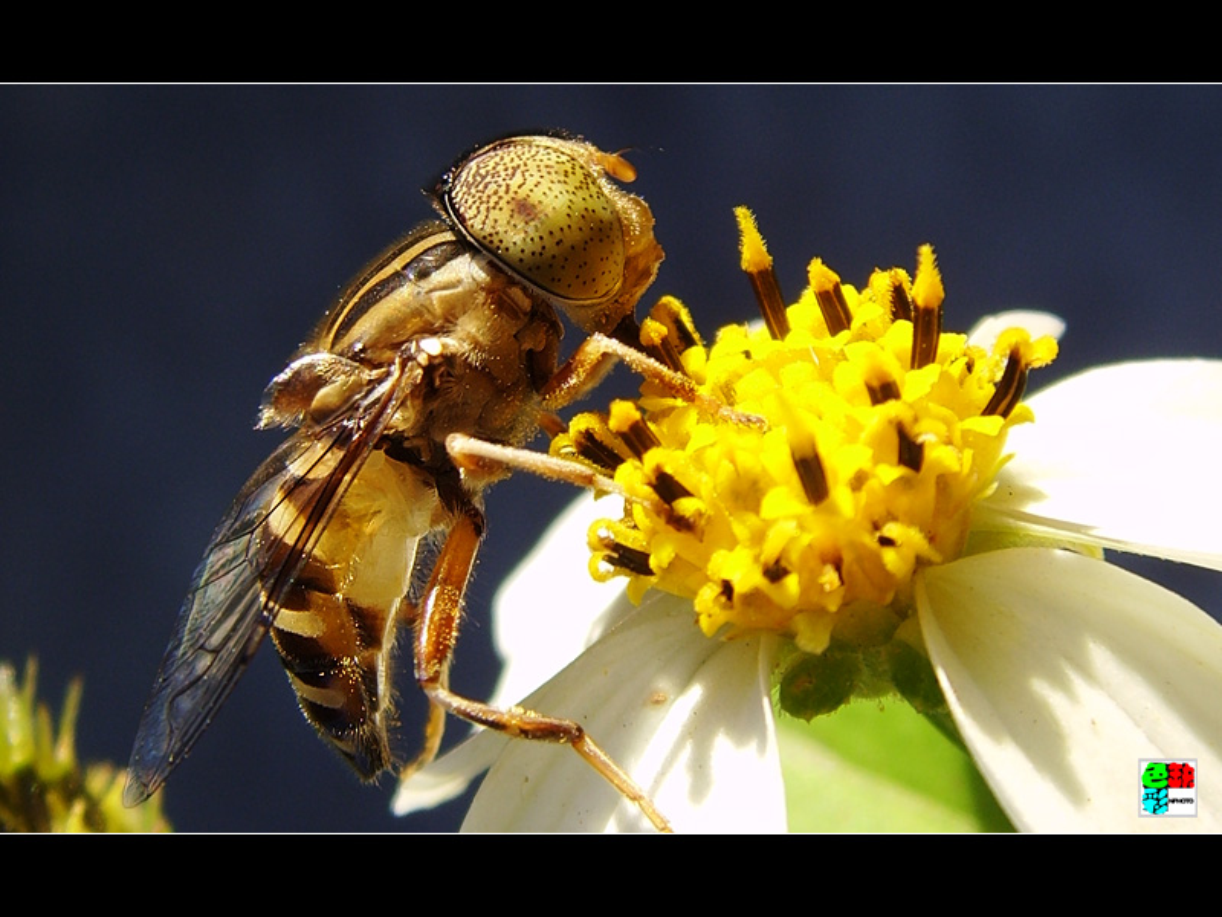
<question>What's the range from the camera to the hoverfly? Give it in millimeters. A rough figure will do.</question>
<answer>35 millimetres</answer>
